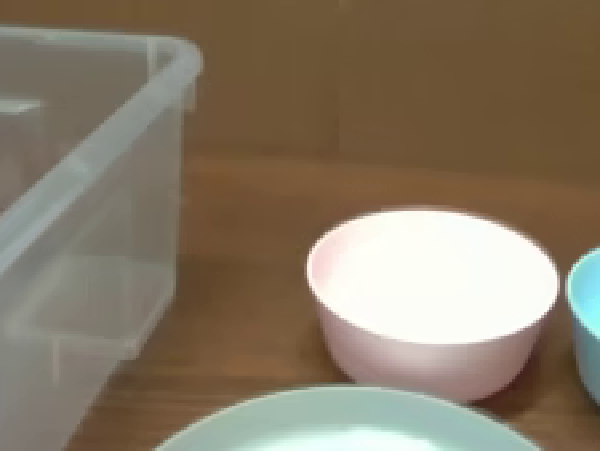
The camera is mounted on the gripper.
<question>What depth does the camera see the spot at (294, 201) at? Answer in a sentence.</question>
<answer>Along the camera's viewing axis, the spot at (294, 201) is 58.2 cm out.</answer>
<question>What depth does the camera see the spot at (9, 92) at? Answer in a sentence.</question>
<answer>Along the camera's viewing axis, the spot at (9, 92) is 46.4 cm out.</answer>
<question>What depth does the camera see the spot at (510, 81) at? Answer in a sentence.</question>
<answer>Along the camera's viewing axis, the spot at (510, 81) is 59.1 cm out.</answer>
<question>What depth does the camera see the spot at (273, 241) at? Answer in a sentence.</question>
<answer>Along the camera's viewing axis, the spot at (273, 241) is 53.4 cm out.</answer>
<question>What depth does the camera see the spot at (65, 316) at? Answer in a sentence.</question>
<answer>Along the camera's viewing axis, the spot at (65, 316) is 33.6 cm out.</answer>
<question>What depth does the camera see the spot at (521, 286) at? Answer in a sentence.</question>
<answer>Along the camera's viewing axis, the spot at (521, 286) is 43.5 cm out.</answer>
